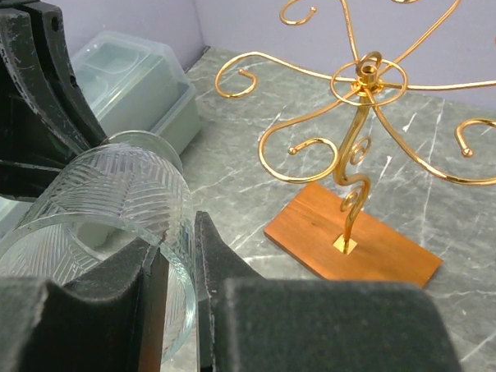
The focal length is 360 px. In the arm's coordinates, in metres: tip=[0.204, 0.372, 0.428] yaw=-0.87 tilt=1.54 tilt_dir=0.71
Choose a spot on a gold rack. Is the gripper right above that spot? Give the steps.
Gold rack: pixel (371, 64)
Where the gripper would land: (181, 217)
Gap right in the picture ≈ 0.124 m
Gap up in the picture ≈ 0.160 m
Picture right, in the arm's axes = (cos(yaw), sin(yaw)) = (cos(-0.87), sin(-0.87)) = (0.645, -0.764)
Picture up, in the arm's axes = (-sin(yaw), cos(yaw)) = (0.764, 0.645)
Move = gap right * picture right + gap up * picture up = 0.124 * (0.645, -0.764) + 0.160 * (0.764, 0.645) = (0.202, 0.008) m
Goal = tip + move = (0.204, 0.372) + (0.202, 0.008) = (0.406, 0.380) m
Distance to move = sqrt(0.202^2 + 0.008^2) = 0.202 m
Lined up (within 0.02 m)? 0.202 >= 0.02, so no
